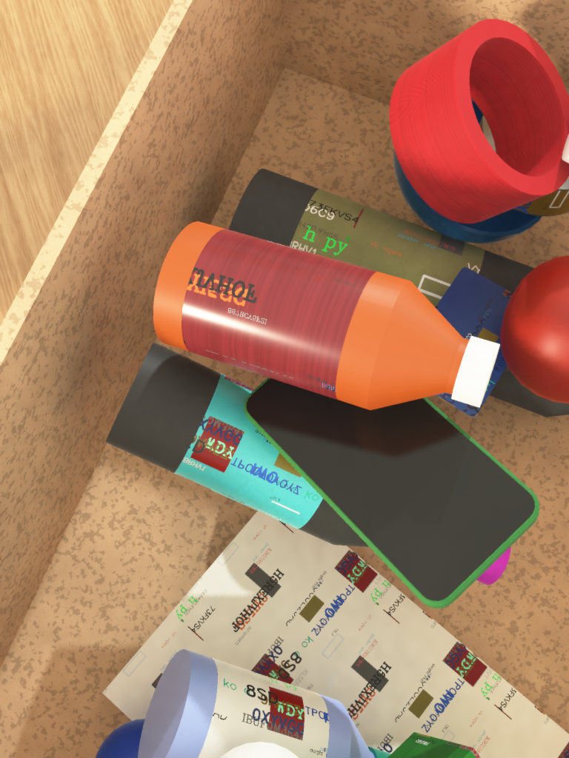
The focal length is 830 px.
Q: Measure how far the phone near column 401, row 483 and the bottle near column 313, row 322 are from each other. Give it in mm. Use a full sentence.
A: The phone near column 401, row 483 and the bottle near column 313, row 322 are 89 mm apart.
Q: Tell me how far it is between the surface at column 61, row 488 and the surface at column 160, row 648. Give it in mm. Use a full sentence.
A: The vector from the surface at column 61, row 488 to the surface at column 160, row 648 has a length of 115 mm.
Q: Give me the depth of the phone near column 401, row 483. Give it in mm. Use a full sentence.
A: In this image, the depth of the phone near column 401, row 483 is roughly 391 mm.
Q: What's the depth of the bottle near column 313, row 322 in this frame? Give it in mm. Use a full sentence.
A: From where the picture was taken, the bottle near column 313, row 322 is about 366 mm away.
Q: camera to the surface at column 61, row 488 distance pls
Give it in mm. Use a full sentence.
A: As far as I can tell, the surface at column 61, row 488 is 508 mm from the camera.
